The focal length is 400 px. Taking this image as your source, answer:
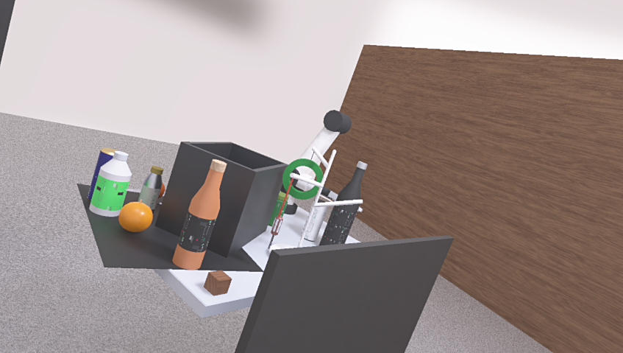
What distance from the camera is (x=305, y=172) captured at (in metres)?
1.487

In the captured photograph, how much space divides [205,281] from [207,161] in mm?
289

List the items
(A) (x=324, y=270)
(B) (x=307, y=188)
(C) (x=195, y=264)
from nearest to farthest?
1. (A) (x=324, y=270)
2. (C) (x=195, y=264)
3. (B) (x=307, y=188)

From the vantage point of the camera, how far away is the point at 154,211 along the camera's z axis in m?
1.047

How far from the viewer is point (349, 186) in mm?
1233

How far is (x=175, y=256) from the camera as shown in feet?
2.724

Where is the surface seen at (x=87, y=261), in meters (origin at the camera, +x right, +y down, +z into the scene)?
(-1.231, 0.468, 2.179)

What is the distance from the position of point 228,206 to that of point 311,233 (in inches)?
16.55

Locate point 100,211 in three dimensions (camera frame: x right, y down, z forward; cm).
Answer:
(-49.2, 8.2, 92.6)

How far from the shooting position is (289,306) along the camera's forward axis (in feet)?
2.273

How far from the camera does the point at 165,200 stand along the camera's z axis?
0.966 metres

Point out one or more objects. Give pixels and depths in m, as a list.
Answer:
- bottle (200, 220): 0.808 m

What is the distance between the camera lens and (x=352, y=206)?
4.009ft

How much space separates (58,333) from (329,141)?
1.338m

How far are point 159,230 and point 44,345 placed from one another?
100.6 cm

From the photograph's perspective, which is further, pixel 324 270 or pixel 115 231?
pixel 115 231

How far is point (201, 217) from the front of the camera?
0.807m

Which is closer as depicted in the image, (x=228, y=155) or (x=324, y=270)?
(x=324, y=270)
